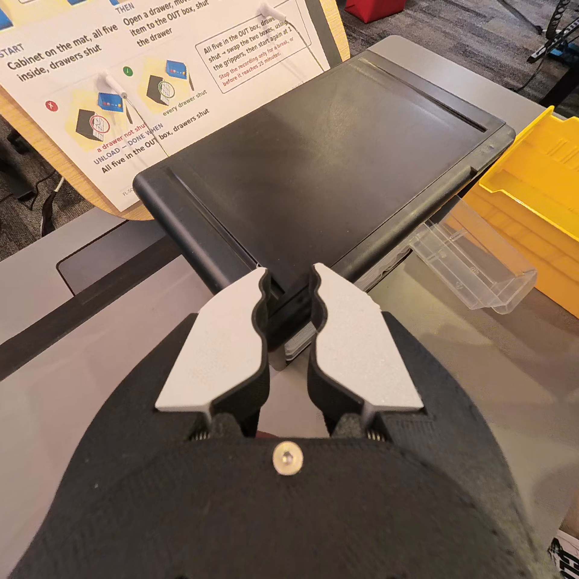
The camera sees the cabinet at (329,175) at a depth of 174 mm.
The real-world distance between the cabinet at (329,175) and the surface at (557,72) is approximately 2890 mm.
Looking through the camera, the surface at (299,281) is about 144 mm away.
